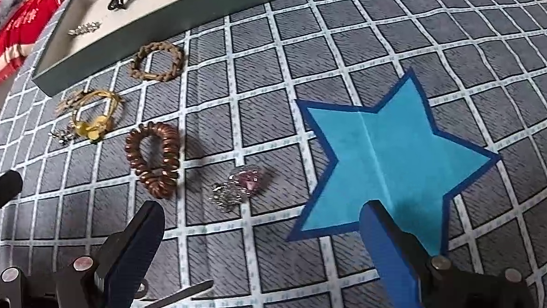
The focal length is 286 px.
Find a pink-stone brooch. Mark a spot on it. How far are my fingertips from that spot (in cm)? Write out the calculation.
Where the fingertips would meet: at (262, 208), depth ≈ 12.9 cm
Pink-stone brooch: at (238, 186), depth ≈ 15.1 cm
Forward = object depth - fingertip depth = 15.1 - 12.9 = 2.2 cm
Right of the fingertips ≈ -1.3 cm
Down from the fingertips ≈ -0.6 cm
Straight-line distance = sqrt(forward^2 + right^2 + down^2) = sqrt(2.2^2 + (-1.3)^2 + (-0.6)^2) = 2.6 cm
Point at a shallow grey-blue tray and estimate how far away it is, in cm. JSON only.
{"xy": [157, 36], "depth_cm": 24.9}
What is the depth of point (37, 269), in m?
0.16
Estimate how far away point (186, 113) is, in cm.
19.9
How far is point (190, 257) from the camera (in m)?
0.14
